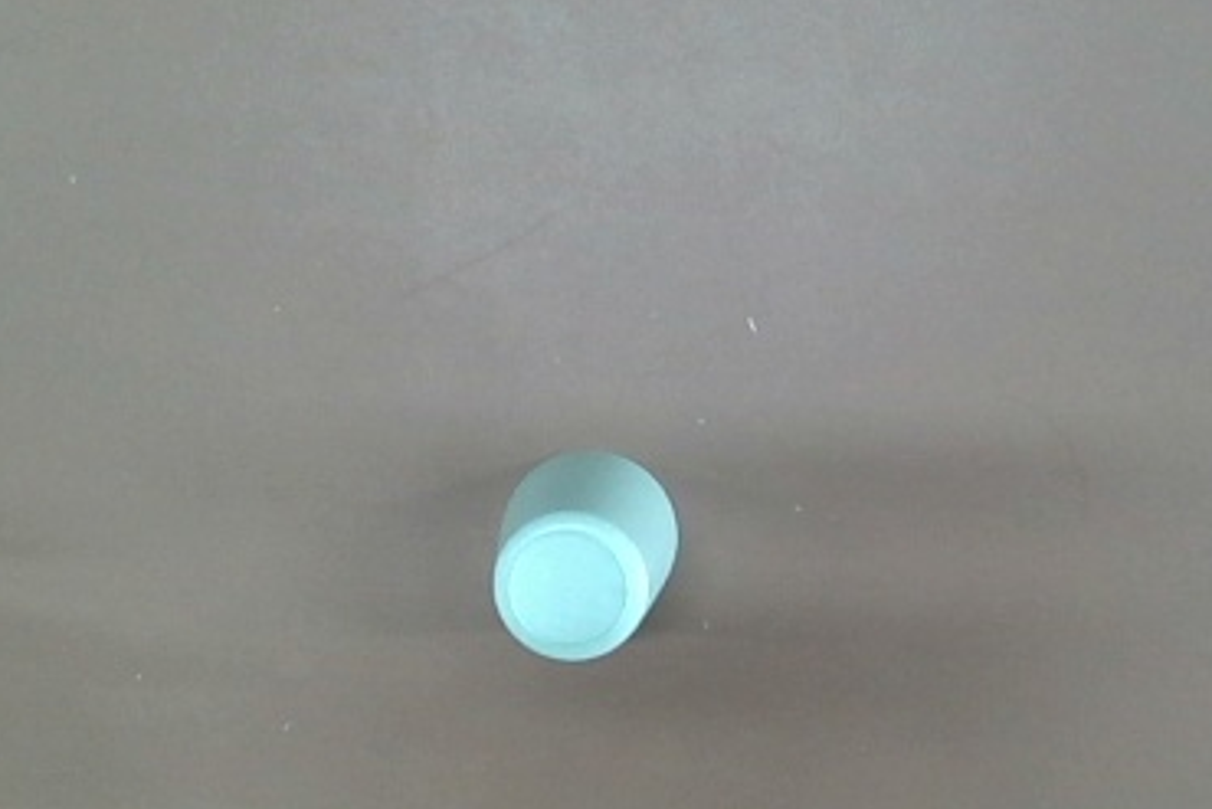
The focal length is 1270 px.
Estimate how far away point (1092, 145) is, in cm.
51.2
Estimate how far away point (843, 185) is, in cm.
51.7
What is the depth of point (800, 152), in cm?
51.5
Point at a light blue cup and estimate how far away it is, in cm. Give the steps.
Pixel: (587, 545)
Edges: (505, 517), (657, 594)
Apparent span = sqrt((657 - 505)^2 + (594 - 517)^2) = 170 px
Physical span: about 6.3 cm
Depth = focal length * physical span / apparent span = 1270 * 6.3 / 170 = 47.1 cm
